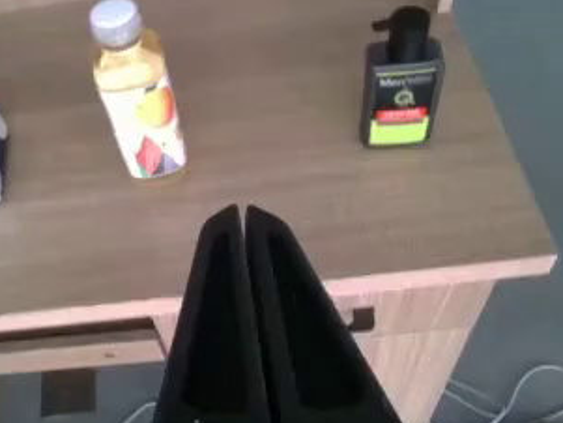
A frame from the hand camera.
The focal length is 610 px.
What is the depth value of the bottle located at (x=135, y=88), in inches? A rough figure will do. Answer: 20 in, roughly.
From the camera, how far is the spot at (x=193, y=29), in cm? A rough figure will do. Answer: Roughly 77 cm.
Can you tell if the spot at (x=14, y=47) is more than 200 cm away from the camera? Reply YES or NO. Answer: NO
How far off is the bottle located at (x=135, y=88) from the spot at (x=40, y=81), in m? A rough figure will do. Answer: I get 0.27 m.
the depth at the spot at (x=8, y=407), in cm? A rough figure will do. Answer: Close to 116 cm.
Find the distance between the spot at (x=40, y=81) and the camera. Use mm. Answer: Its depth is about 720 mm.
